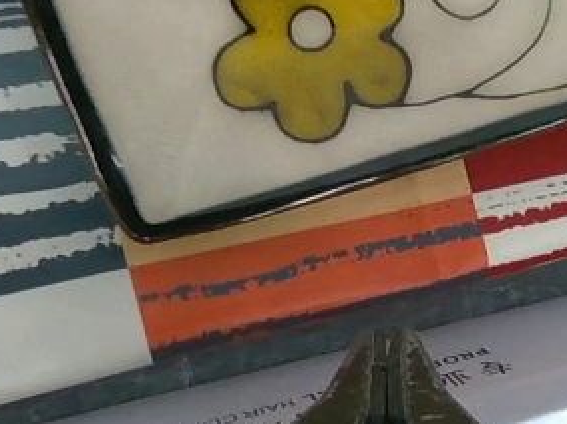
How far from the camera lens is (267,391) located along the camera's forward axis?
20.8cm

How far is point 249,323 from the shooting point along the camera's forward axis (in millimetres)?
198

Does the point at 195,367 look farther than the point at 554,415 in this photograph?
Yes

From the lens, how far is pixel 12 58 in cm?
18.5

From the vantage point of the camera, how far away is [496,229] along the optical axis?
0.687 ft

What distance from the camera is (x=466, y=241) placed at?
0.208 metres

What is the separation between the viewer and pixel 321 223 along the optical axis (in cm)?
20.3

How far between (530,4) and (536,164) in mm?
44

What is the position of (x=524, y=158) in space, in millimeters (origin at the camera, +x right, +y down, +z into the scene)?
(68, -15, 214)

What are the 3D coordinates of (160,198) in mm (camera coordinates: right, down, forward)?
(-27, -3, 180)

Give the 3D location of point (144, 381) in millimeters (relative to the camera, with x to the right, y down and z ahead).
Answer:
(-36, 45, 212)

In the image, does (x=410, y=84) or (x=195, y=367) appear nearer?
(x=410, y=84)

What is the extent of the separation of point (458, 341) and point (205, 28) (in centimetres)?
10.7

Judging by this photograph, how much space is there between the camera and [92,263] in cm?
19.3

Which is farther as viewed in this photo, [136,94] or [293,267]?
[293,267]

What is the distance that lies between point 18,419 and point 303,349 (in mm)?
75

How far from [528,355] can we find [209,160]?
0.315 ft

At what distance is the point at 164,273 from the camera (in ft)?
0.641

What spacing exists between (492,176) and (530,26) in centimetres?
4.1

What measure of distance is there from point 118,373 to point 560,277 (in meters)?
0.133

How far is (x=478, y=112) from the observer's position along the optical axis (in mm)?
192
